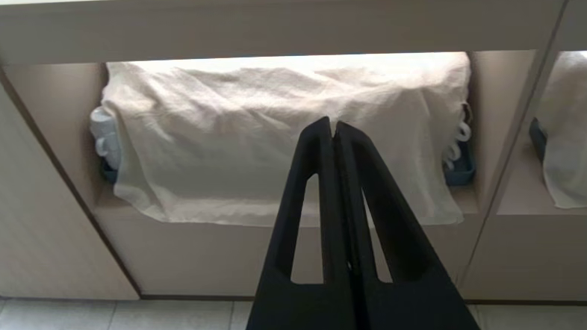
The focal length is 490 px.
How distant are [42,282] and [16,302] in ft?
0.58

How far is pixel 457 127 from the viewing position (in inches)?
37.49

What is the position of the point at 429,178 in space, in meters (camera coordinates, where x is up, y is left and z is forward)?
(-0.026, -0.266, 0.958)

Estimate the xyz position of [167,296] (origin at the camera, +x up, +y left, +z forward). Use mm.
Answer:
(-357, 344, 1330)

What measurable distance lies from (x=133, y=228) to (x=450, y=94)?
725mm

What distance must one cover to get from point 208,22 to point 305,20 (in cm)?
13.2

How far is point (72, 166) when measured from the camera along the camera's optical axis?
95.7cm

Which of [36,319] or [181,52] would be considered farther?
[36,319]

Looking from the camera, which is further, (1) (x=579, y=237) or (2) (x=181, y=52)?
(1) (x=579, y=237)

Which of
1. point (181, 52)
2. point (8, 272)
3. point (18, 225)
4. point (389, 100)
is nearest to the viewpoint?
point (181, 52)

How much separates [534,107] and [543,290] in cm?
63.7

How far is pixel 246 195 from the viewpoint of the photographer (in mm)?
1029

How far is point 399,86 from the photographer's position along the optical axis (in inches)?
36.01

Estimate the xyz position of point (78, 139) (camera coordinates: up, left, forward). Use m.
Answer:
(0.050, 0.431, 0.972)

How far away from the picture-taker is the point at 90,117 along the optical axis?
0.99 m

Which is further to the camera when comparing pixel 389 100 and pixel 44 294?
pixel 44 294

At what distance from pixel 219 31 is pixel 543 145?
0.76m

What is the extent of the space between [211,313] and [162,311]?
13.6 cm

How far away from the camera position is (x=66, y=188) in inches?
37.58

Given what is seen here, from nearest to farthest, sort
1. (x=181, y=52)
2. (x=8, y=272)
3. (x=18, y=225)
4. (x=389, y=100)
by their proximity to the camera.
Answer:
(x=181, y=52)
(x=389, y=100)
(x=18, y=225)
(x=8, y=272)

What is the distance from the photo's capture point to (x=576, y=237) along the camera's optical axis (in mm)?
1022

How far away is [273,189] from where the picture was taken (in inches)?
39.80

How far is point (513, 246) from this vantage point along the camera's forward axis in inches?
41.63
